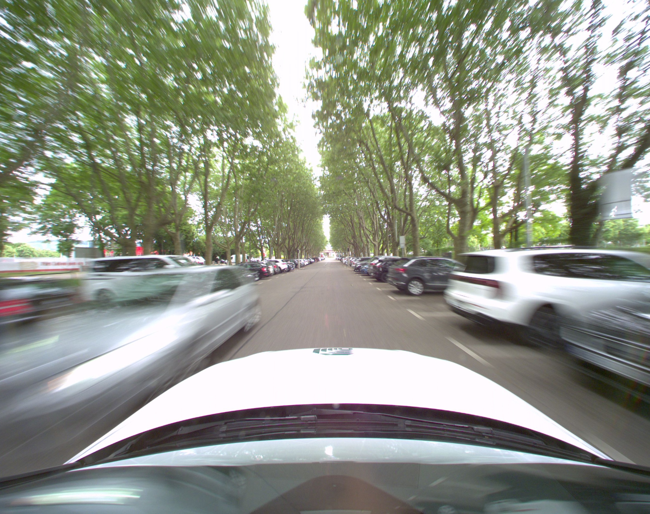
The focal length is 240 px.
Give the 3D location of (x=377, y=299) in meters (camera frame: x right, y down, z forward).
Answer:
(1.64, 1.51, 8.42)

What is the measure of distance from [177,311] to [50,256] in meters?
50.0

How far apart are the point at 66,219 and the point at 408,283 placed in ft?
200

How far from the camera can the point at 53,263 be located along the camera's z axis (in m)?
35.6

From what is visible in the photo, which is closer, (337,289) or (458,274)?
(458,274)

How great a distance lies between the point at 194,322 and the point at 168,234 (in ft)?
99.6

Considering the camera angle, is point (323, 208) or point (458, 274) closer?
point (458, 274)

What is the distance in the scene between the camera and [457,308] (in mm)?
5041

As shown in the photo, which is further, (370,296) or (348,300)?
(370,296)

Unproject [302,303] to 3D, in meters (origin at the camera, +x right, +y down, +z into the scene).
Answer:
(-0.93, 1.58, 8.17)

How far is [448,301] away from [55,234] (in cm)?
5694

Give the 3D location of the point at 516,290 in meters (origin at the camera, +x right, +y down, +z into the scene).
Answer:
(3.11, 0.56, 4.04)

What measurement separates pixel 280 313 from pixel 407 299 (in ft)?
14.6

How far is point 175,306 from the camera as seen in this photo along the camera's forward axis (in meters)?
3.40

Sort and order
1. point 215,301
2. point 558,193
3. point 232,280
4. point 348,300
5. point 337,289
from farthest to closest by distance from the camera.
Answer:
point 558,193 > point 337,289 > point 348,300 > point 232,280 > point 215,301

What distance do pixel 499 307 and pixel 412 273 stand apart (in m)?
5.34

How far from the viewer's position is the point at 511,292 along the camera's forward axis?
406cm

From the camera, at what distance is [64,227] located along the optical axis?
37881mm

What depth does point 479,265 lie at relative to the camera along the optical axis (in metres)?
4.46

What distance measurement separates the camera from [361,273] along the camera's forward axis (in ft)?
72.6

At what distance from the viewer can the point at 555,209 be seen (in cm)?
1912

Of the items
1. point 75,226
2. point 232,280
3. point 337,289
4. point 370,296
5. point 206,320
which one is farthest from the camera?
point 75,226

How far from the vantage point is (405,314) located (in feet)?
20.5
